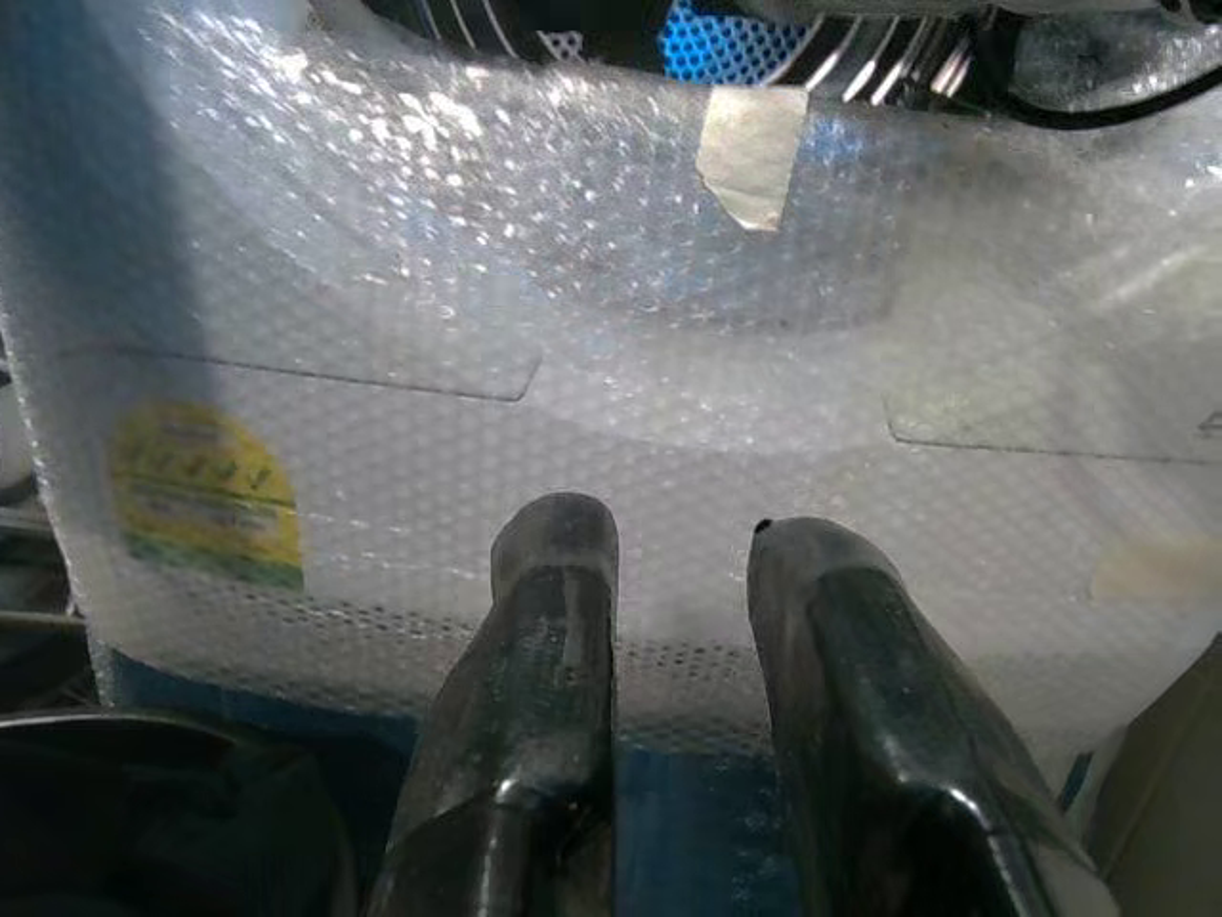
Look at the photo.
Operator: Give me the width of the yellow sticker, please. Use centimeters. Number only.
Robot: 7.7
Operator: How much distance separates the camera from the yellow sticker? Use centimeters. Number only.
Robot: 31.4
